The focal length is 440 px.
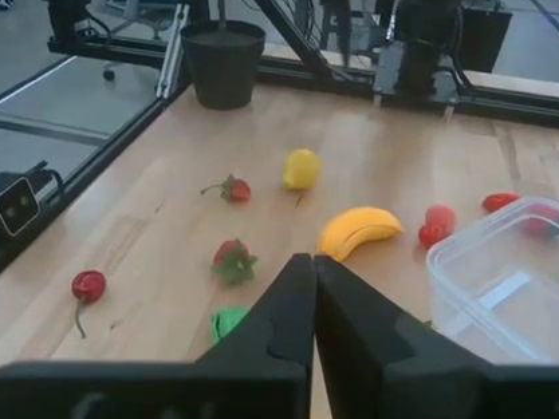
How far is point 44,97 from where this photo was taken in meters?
2.469

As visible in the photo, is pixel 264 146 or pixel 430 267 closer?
pixel 430 267

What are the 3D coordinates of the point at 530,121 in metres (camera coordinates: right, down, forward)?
(0.378, -0.133, 0.659)

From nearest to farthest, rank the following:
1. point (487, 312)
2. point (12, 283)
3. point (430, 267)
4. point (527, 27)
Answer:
point (487, 312) → point (430, 267) → point (12, 283) → point (527, 27)

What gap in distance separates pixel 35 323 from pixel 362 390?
34.7 cm

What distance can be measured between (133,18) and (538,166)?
229.8cm

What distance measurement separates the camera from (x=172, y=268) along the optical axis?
393 millimetres

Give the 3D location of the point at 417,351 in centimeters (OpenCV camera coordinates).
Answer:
(1.9, 2.0, 6.1)

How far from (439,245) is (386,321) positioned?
11.21 inches

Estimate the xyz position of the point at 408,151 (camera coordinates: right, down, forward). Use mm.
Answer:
(170, -76, 577)

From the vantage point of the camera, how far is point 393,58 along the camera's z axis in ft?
2.226

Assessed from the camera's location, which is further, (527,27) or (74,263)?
(527,27)

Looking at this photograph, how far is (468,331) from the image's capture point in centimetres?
33.4

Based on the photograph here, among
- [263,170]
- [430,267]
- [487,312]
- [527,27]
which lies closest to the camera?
[487,312]

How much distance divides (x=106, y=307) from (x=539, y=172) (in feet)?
1.744

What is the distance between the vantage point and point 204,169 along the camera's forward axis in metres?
0.521

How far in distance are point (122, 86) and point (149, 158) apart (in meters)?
2.341

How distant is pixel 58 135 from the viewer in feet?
7.011

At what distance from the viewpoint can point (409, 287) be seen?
393 mm

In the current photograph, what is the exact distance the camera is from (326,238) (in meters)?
0.403

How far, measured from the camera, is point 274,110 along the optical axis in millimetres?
652

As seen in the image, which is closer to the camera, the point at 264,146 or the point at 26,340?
the point at 26,340

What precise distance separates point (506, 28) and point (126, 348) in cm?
254.6
